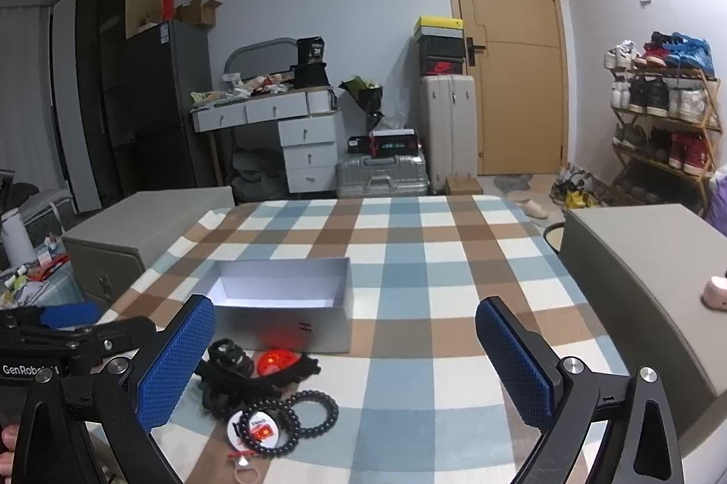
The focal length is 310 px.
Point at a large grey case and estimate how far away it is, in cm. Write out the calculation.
Position in the image: (362, 175)
Opposite edges: (337, 176), (427, 174)
Apparent size = √((427 − 337)² + (176 − 174)²) = 90 px
Physical size ≈ 46.6 cm
Depth = focal length × physical size / apparent size = 310 × 46.6 / 90 = 160.5 cm
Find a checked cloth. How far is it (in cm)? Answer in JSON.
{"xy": [429, 433], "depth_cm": 19.9}
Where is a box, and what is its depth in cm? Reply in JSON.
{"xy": [278, 312], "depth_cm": 28.6}
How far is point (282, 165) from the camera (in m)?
2.138
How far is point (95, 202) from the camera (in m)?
2.278
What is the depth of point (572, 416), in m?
0.044
